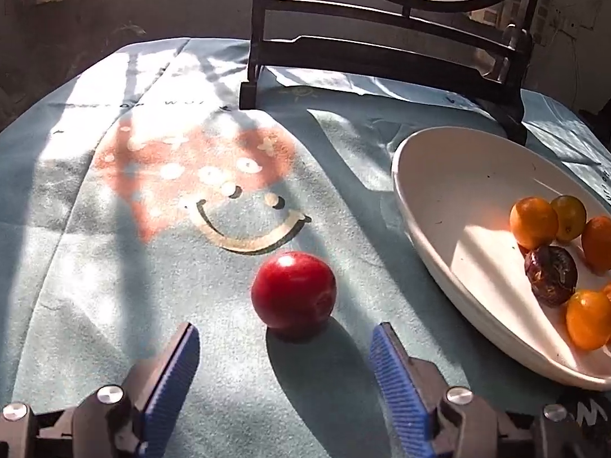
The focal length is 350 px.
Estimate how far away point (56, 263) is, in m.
0.17
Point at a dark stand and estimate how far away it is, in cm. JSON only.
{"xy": [386, 56], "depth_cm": 36.5}
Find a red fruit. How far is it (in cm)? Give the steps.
Pixel: (294, 296)
Opposite edges: (278, 336), (307, 253)
Size in pixels = √((307 - 278)² + (336 - 253)²) = 88 px
Real size ≈ 4.1 cm
Depth = focal length · real size / size in pixels = 350 · 4.1 / 88 = 16.3 cm
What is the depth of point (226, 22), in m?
0.84
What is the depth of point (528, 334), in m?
0.16
